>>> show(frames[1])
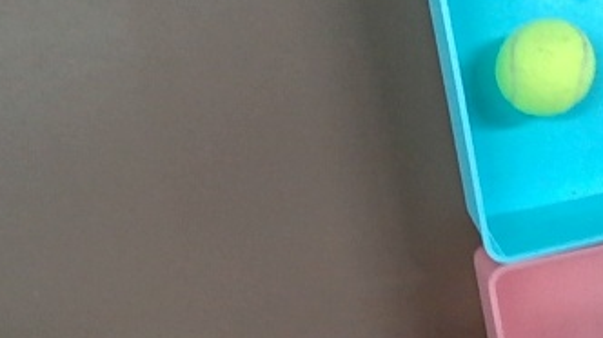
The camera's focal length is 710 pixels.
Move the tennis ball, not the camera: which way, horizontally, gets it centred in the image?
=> left
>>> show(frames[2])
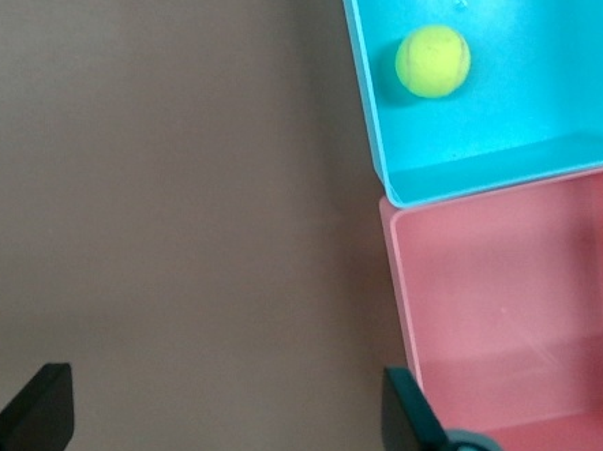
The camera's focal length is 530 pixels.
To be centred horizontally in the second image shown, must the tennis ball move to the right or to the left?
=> left
